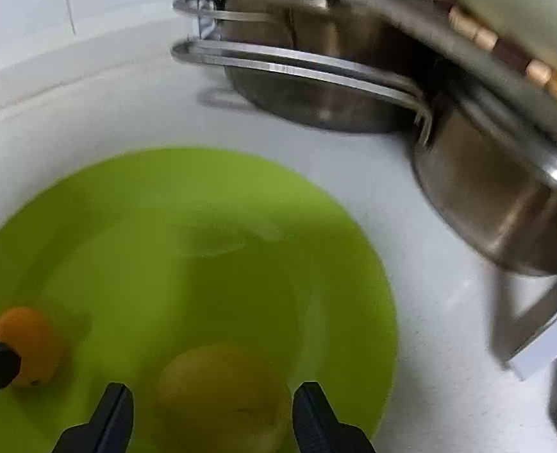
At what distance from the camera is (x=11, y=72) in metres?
0.297

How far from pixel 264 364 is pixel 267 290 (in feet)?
0.212

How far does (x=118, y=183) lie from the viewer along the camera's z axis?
22.5 cm

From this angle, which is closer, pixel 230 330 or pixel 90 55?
pixel 230 330

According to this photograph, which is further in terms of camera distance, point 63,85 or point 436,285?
point 63,85

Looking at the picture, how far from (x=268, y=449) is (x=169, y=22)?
15.37 inches

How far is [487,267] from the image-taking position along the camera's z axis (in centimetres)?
22.8

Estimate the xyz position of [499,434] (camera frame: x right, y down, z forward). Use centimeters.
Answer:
(11.8, 9.7, 15.8)

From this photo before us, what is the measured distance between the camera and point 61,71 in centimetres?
33.0

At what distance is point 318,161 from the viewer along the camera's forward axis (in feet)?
0.908

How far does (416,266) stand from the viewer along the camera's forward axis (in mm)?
223

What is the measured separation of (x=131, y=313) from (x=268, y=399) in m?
0.092

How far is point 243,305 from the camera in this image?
0.620ft

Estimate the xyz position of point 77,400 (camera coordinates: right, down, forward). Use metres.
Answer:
(-0.088, 0.076, 0.146)

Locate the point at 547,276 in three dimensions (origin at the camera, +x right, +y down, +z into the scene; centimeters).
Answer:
(19.0, 2.6, 22.9)

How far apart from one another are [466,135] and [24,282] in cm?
25.8

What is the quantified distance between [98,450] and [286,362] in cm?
10.8

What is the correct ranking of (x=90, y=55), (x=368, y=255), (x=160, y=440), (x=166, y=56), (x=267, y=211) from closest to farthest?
(x=160, y=440)
(x=368, y=255)
(x=267, y=211)
(x=90, y=55)
(x=166, y=56)

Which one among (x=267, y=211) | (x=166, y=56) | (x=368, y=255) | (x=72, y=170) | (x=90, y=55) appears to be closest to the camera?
(x=368, y=255)

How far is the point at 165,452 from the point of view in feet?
0.377

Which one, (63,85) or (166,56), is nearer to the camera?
(63,85)

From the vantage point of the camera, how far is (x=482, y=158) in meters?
0.201

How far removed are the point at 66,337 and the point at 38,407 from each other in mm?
39
